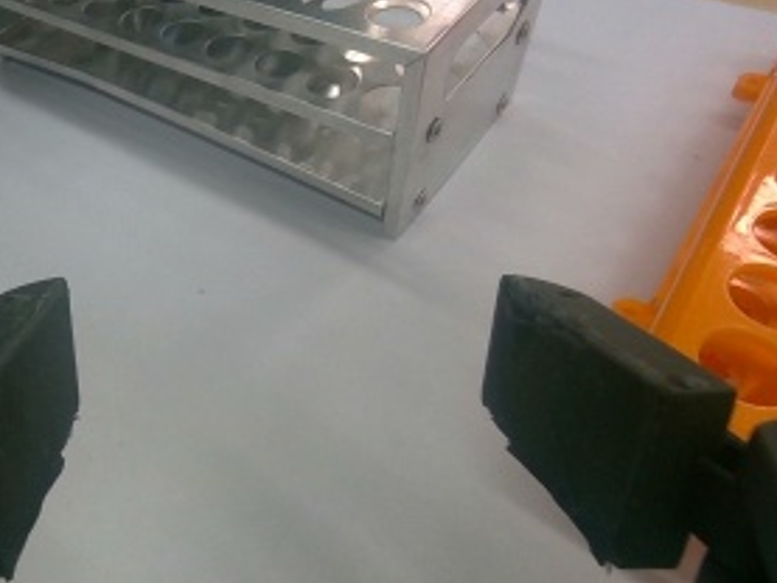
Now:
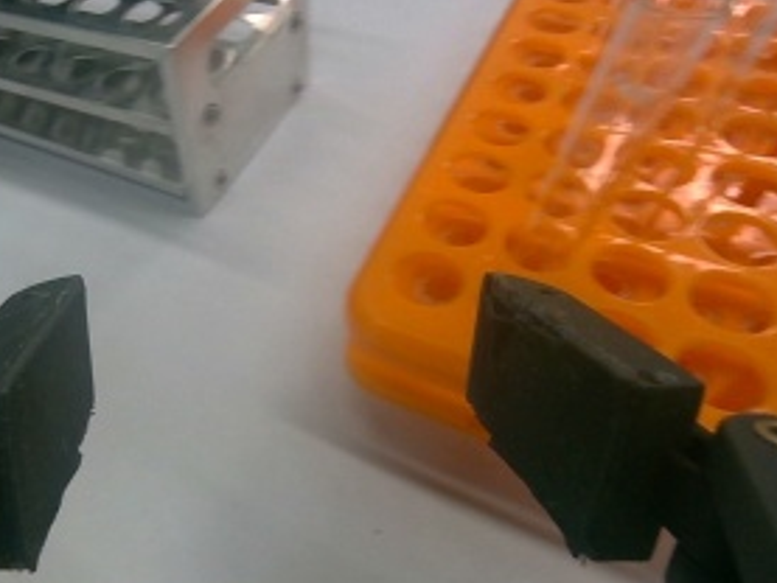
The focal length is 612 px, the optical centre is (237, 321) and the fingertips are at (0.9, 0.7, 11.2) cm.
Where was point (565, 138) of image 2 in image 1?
out of view
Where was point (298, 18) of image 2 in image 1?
[524, 28]
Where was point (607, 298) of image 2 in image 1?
out of view
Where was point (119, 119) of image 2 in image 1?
[327, 123]
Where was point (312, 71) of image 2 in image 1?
[516, 88]
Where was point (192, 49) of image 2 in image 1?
[438, 55]
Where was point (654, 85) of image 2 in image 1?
out of view
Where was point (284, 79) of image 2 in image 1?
[495, 95]
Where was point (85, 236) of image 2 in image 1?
[264, 248]
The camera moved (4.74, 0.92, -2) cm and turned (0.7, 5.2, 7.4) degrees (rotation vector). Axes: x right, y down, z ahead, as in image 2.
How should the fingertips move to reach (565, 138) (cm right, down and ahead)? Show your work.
Match in image 1: out of view, so can't triangulate
Depth ~ 18.4 cm
Right of the camera = (x - centre x) * depth / focal length = (565 - 237) * 18.4 / 612 = 9.9 cm
Down from the camera = (y - centre y) * depth / focal length = (138 - 321) * 18.4 / 612 = -5.5 cm
Offset = (right, down, depth) - fingertips = (9.9, -5.5, 18.4) - (0.9, 0.7, 11.2) = (9.0, -6.2, 7.2) cm
Would the fingertips close on that exact spot? no
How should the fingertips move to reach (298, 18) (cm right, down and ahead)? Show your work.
Match in image 1: (524, 28)
Lens distortion: small
With the camera's turn undone = (524, 28) rotated by (-0.7, -5.2, -7.4) degrees = (420, 17)
Parallax in x = 420 - 298 = 122 px
Pixels from centre = 420 - 237 = 183 px
Depth = (focal length * move right - pixels from centre * move ahead) / parallax = (612 * 4.74 - 183 * (-2)) / 122 = (2900.88 - (-366)) / 122 = 3266.88 / 122 = 26.8 cm
Right of the camera = (x - centre x) * depth / focal length = (298 - 237) * 26.8 / 612 = 2.7 cm
Down from the camera = (y - centre y) * depth / focal length = (18 - 321) * 26.8 / 612 = -13.3 cm
Offset = (right, down, depth) - fingertips = (2.7, -13.3, 26.8) - (0.9, 0.7, 11.2) = (1.8, -14.0, 15.6) cm
Would the fingertips close on that exact spot? no
